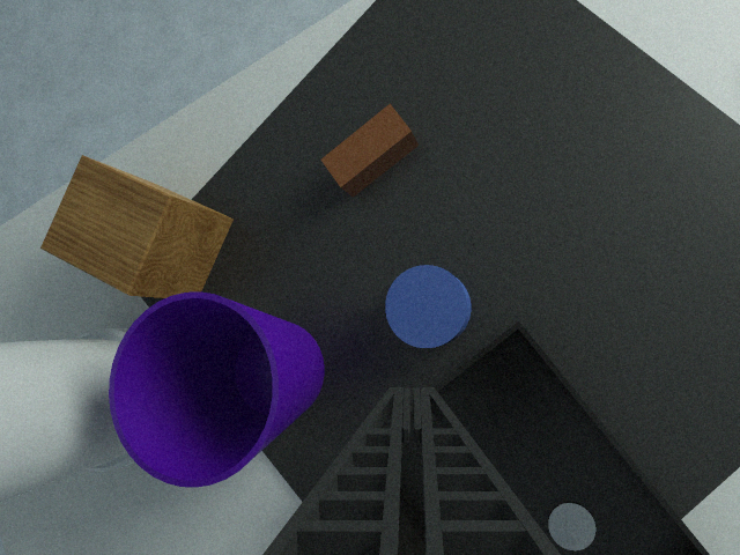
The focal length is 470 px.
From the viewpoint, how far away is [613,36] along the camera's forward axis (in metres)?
0.263

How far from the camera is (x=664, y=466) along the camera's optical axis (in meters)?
0.235

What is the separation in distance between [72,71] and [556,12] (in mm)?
1310

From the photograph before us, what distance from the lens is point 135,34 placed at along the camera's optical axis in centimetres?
118.3

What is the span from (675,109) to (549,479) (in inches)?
8.50

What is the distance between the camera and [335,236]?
0.302 metres

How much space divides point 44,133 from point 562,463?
4.597 ft

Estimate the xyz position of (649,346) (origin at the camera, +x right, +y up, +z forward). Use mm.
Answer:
(151, -37, 242)

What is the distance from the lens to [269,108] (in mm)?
327

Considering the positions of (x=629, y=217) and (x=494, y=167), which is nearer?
(x=629, y=217)

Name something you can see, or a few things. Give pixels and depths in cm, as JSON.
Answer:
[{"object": "cup", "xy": [208, 386], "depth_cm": 28.8}, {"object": "coin", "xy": [571, 526], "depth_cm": 24.1}, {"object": "block", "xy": [370, 150], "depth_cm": 27.7}, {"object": "tray", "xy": [545, 454], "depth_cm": 25.0}, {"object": "cylinder", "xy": [427, 306], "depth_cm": 25.7}]

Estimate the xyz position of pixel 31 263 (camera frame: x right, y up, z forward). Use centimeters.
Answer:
(-24.6, 1.1, 37.3)

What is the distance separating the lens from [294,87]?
0.323 metres

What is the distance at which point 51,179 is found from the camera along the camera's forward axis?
1213 millimetres

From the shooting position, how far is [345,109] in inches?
12.17

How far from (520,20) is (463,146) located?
84 mm
